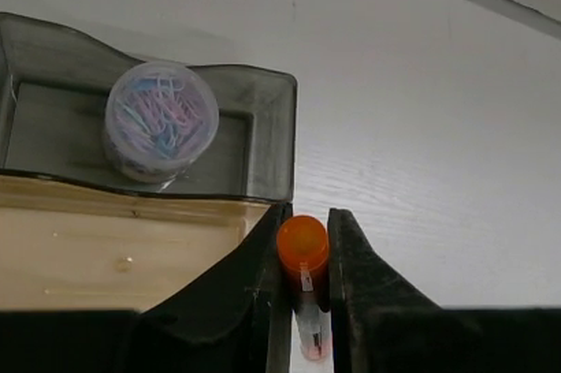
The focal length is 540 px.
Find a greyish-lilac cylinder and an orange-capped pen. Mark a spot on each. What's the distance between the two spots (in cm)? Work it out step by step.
Greyish-lilac cylinder: at (163, 114), depth ~ 29.6 cm
Orange-capped pen: at (301, 246), depth ~ 11.0 cm
Gap in the image plane ~ 9.8 cm
Depth gap = 29.6 - 11.0 = 18.6 cm
Distance = sqrt(gap in the image plane**2 + depth gap**2) = sqrt(9.8**2 + 18.6**2) = 21.0 cm
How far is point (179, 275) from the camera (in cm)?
33.4
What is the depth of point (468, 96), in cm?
46.7
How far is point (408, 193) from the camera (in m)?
0.422
